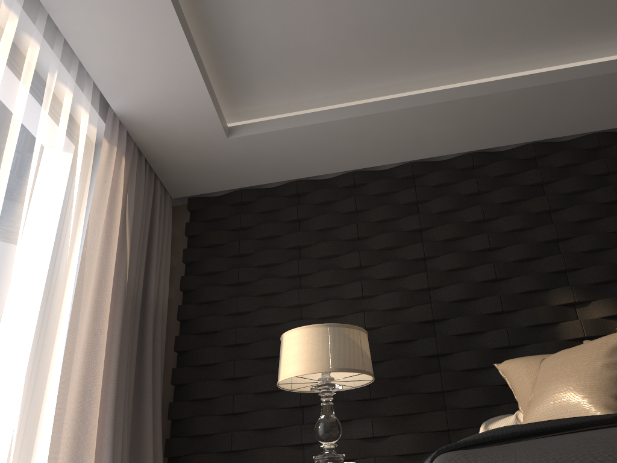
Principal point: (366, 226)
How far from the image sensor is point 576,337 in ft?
9.46

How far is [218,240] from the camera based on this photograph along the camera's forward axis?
11.7 feet

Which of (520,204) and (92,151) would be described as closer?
(92,151)

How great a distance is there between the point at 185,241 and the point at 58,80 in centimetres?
147

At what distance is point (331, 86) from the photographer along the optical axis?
3132 millimetres

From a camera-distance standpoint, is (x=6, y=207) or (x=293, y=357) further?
(x=293, y=357)

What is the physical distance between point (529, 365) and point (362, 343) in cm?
76

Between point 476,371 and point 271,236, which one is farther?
point 271,236

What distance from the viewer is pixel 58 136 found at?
2.38m

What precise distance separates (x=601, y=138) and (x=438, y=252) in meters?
1.30

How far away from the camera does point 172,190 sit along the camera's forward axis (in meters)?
3.67

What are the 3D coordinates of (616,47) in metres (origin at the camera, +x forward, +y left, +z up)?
(3.02, -1.43, 1.02)

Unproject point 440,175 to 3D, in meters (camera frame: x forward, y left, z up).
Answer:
(3.47, -0.48, 0.33)

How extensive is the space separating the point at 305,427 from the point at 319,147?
167 cm

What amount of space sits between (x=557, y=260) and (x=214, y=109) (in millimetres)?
2146

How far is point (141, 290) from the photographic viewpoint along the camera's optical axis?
307 centimetres

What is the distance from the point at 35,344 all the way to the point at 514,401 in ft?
7.50

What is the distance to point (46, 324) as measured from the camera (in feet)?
7.29

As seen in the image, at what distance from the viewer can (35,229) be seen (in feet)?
7.17

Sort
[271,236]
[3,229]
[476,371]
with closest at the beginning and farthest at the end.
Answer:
[3,229] → [476,371] → [271,236]

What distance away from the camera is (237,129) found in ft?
10.6

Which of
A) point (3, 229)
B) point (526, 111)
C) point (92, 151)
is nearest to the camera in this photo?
point (3, 229)

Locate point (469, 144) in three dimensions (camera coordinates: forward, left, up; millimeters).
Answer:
(3445, -665, 532)
